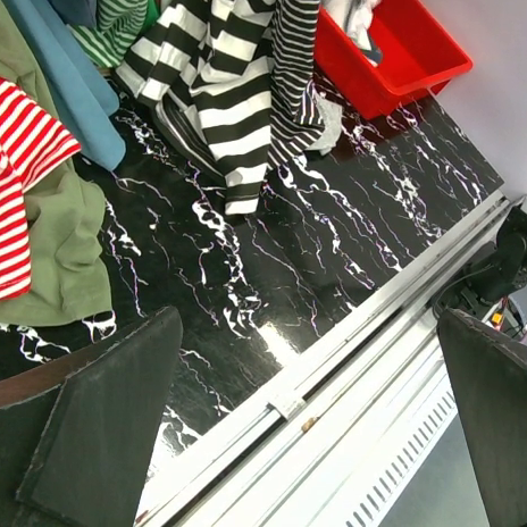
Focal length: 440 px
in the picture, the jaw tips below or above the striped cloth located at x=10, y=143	Below.
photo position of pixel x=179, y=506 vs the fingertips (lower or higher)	Lower.
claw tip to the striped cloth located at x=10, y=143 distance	31.2 centimetres.
